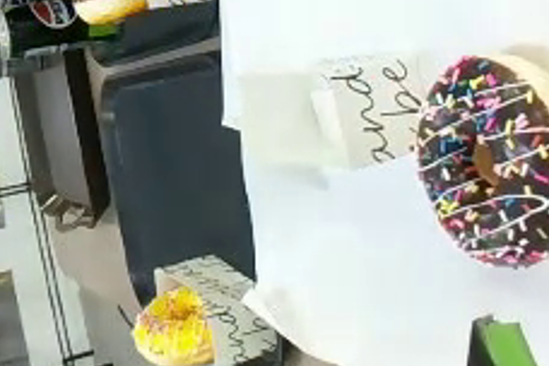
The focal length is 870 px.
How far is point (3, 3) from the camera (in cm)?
102.2
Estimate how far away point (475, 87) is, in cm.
35.4
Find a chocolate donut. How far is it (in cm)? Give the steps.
Position in the image: (504, 145)
Edge pixels: (463, 58), (548, 255)
Span in pixels = √((548 − 463)² + (255 − 58)²) = 215 px
Real span ≈ 9.1 cm
Depth = focal length × real span / span in pixels = 870 × 9.1 / 215 = 36.8 cm
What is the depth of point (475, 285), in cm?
40.4
